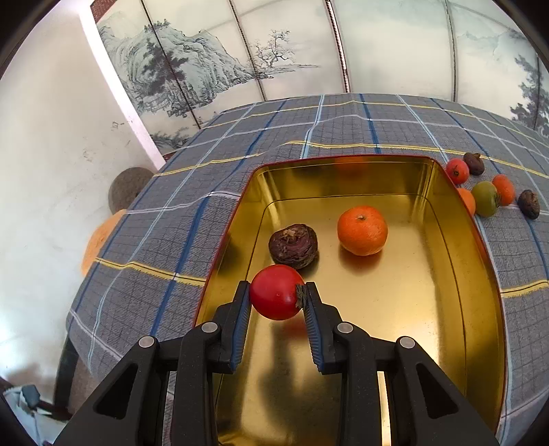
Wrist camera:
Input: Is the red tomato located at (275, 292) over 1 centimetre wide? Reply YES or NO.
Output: YES
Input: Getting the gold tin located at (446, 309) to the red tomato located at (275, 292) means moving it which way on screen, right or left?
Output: left
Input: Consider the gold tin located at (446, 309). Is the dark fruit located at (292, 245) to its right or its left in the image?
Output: left
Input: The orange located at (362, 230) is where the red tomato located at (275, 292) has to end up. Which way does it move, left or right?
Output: right
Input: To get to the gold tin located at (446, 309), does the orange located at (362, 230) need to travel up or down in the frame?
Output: down
